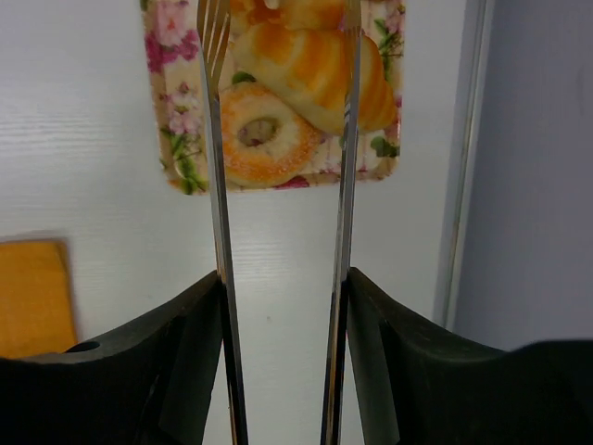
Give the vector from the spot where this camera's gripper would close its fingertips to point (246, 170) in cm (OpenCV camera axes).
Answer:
(-3.5, -6.2, 13.4)

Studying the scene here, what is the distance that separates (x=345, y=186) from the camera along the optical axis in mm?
340

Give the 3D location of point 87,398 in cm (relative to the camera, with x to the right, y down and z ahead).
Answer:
(-3.0, 2.5, 5.1)

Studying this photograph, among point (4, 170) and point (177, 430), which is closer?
point (177, 430)

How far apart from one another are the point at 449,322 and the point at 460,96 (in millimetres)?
260

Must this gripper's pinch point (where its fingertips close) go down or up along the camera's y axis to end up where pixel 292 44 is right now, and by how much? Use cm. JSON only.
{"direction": "up", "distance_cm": 13.8}

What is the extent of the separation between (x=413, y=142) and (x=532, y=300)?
199 millimetres

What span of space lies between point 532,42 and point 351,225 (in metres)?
0.243

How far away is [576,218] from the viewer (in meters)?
0.318

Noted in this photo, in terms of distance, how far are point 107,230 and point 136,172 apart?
0.054 metres

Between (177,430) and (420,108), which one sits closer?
(177,430)

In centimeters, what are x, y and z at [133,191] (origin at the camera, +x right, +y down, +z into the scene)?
(-13.5, -2.8, 29.8)

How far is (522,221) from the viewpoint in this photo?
0.367 meters

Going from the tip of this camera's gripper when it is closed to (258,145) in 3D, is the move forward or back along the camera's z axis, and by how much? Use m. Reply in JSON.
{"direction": "forward", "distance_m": 0.133}

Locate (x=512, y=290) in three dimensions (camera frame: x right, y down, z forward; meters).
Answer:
(0.226, 0.069, 0.383)

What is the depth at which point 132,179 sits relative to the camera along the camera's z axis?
0.296 m

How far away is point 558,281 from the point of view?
33.7 centimetres

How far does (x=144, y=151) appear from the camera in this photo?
29.3cm

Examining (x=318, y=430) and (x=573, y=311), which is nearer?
(x=573, y=311)

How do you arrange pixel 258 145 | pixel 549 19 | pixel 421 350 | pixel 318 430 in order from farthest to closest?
pixel 318 430 > pixel 549 19 > pixel 258 145 > pixel 421 350

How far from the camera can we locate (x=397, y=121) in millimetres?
334

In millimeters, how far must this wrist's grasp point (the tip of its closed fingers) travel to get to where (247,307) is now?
217

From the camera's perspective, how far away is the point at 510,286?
38.6 cm

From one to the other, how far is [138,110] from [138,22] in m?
0.063

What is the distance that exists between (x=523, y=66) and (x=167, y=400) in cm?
41.6

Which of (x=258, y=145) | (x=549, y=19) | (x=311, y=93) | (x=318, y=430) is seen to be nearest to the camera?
(x=311, y=93)

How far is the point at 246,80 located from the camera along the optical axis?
28.8cm
